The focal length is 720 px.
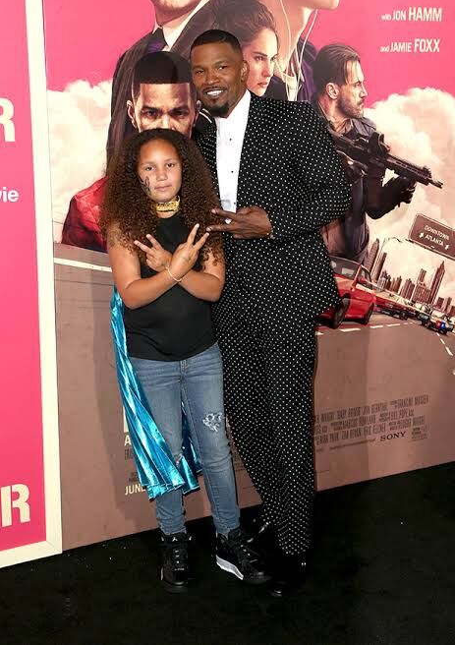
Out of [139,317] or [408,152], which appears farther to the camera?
[408,152]

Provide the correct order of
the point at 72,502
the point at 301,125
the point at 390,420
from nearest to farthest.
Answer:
1. the point at 301,125
2. the point at 72,502
3. the point at 390,420

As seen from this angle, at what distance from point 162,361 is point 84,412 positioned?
50cm

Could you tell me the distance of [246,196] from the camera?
2.13 m

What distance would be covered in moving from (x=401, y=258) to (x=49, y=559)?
70.1 inches

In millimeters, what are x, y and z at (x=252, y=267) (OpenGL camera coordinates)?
(74, 164, -2164)

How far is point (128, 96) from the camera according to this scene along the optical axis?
7.75ft

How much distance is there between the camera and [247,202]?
84.0 inches

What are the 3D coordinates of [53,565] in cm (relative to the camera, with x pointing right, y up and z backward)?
(-59, -83, -245)

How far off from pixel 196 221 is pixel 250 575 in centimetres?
113

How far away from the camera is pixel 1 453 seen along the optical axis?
2.41 meters

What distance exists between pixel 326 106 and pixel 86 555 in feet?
6.05

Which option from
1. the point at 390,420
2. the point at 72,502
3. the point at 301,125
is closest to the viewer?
the point at 301,125

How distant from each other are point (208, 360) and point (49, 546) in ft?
3.02

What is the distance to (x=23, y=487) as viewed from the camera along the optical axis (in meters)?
2.47

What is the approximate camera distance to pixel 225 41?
2.03 metres

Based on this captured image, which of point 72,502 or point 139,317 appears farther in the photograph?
point 72,502

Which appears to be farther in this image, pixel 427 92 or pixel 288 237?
pixel 427 92

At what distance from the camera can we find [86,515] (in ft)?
8.44

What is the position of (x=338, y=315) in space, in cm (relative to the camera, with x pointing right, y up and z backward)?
(44, 3, -284)

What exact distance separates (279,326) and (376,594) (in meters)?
0.90

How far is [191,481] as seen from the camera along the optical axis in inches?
94.3

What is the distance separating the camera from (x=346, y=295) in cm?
283
